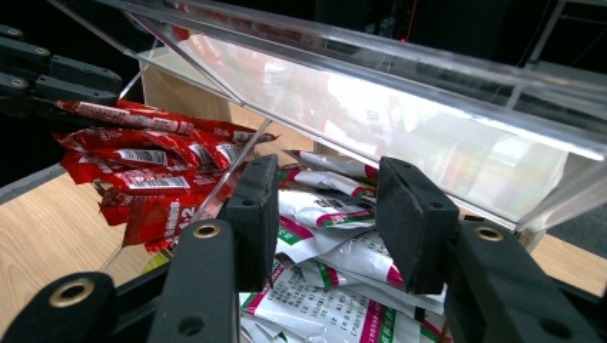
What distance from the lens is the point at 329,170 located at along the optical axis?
0.576 ft

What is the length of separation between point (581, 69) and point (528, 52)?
270 mm

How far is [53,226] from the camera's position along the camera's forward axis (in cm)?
43.6

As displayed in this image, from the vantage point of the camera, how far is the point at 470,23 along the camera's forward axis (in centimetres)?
141.8

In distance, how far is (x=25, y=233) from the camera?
0.43m

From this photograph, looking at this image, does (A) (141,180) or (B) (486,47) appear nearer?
(A) (141,180)

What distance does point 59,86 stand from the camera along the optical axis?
186 millimetres

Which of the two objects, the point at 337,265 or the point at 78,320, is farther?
the point at 337,265

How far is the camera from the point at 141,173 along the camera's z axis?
175 mm

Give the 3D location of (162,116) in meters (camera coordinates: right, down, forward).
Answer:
(-0.093, -0.036, 0.205)

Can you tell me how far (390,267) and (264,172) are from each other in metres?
0.07

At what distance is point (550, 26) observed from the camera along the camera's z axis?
129.9cm

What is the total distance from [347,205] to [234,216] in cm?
9.8

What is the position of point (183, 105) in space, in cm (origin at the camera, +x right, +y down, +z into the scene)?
(-10.2, -5.7, 26.5)

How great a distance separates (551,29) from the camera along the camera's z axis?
1.32 metres

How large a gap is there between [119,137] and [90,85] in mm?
54

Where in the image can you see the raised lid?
(401, 107)

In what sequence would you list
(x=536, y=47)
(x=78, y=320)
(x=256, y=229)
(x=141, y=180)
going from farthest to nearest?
(x=536, y=47) → (x=141, y=180) → (x=256, y=229) → (x=78, y=320)

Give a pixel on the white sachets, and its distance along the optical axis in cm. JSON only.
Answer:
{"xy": [322, 207], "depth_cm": 14.4}
